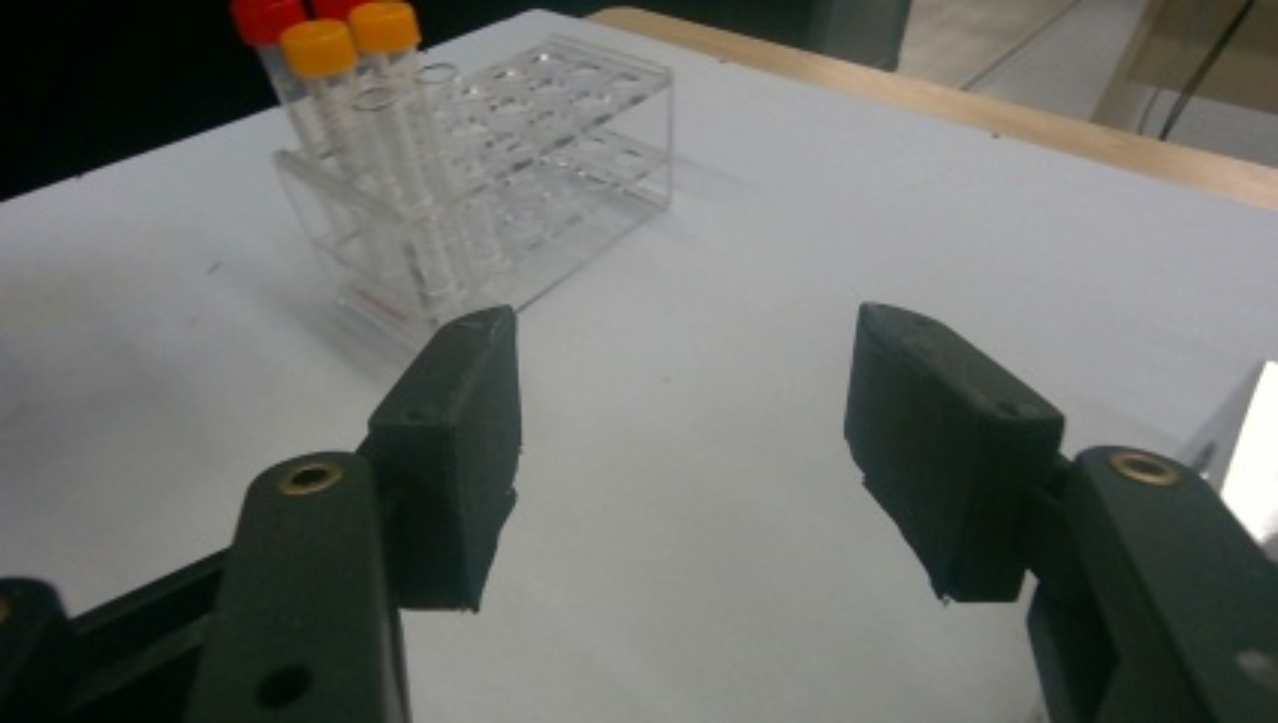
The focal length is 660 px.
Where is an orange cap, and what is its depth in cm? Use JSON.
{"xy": [317, 43], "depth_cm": 20.2}
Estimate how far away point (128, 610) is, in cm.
6.3
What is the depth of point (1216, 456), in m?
0.160
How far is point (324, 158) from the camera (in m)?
0.251
